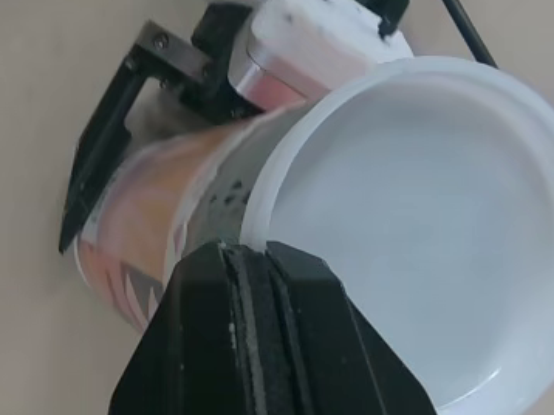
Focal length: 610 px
Q1. Calculate the distance from the surface at (285,378) to the surface at (502,155).
A1. approx 7.2 centimeters

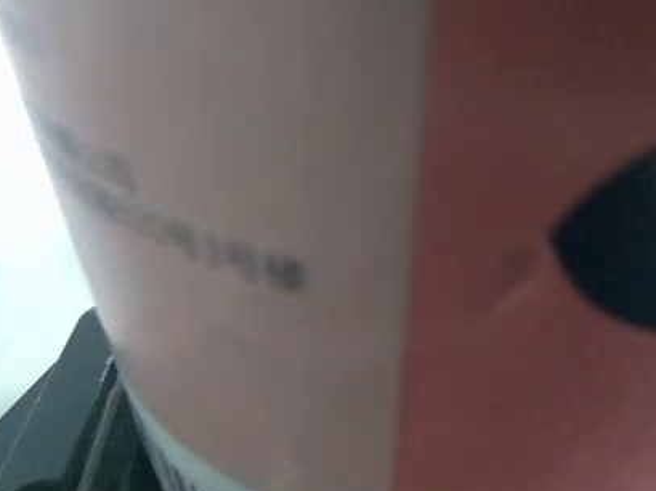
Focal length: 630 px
Q2. Calculate the distance from the surface at (12,40) to the surface at (12,324).
A2. approx 11.1 centimeters

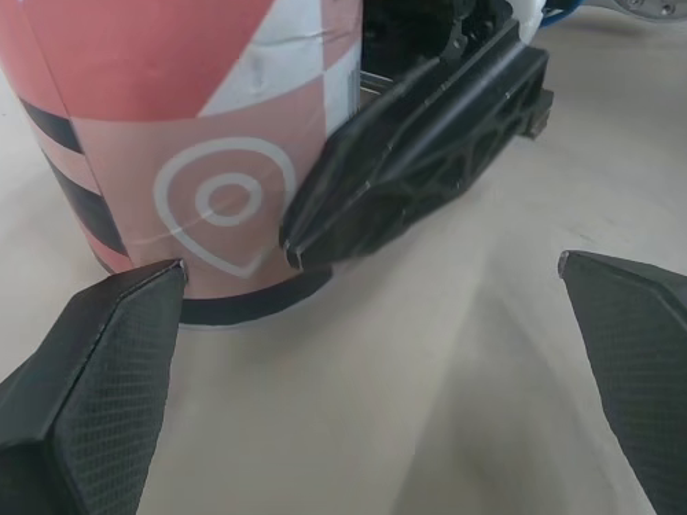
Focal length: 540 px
Q3. Calculate the distance from the surface at (460,159) to the surface at (642,473).
A3. approx 6.2 centimeters

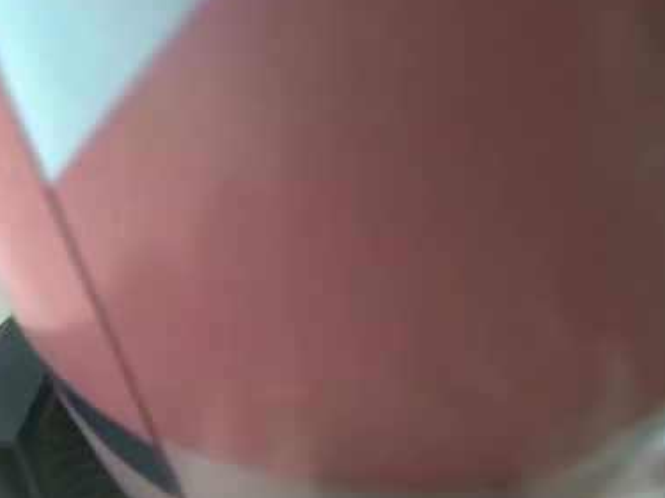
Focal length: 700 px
Q4. Calculate the distance from the surface at (348,307) to the surface at (220,183).
A4. approx 1.3 centimeters

